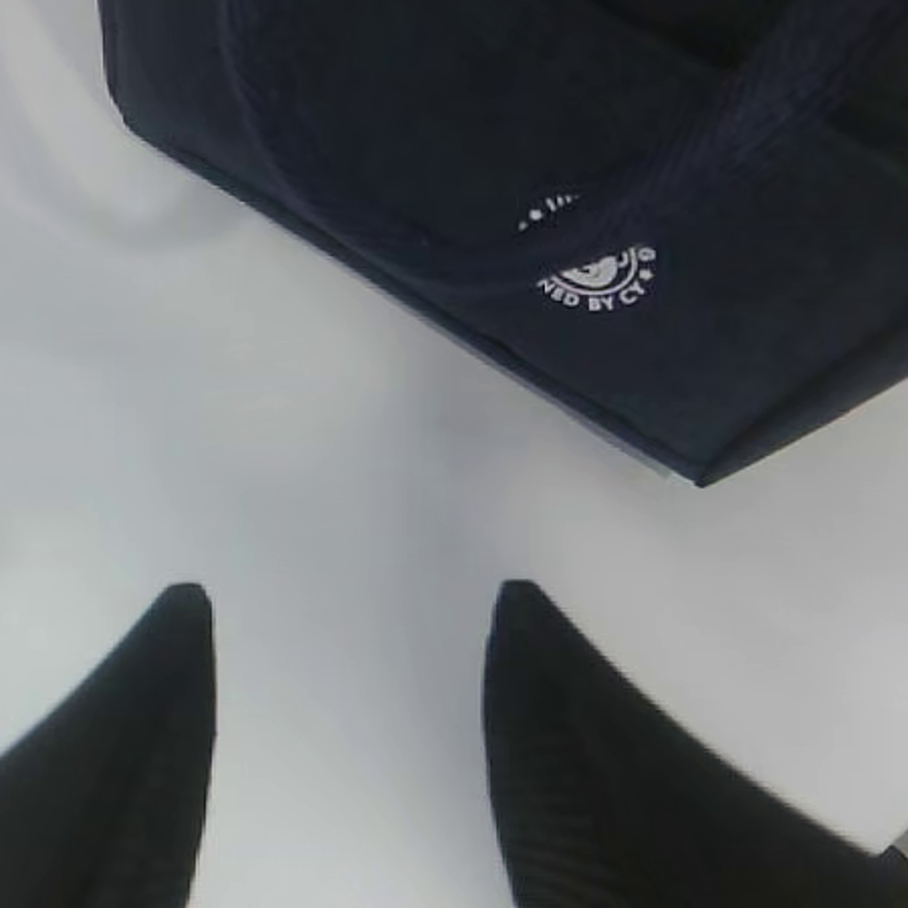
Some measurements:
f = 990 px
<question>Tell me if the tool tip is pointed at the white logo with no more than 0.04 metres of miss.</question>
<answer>nope</answer>
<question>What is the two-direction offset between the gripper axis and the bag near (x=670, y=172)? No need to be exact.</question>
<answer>right by 0.06 metres, up by 0.05 metres</answer>
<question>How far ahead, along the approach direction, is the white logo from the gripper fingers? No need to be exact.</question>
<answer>0.13 metres</answer>
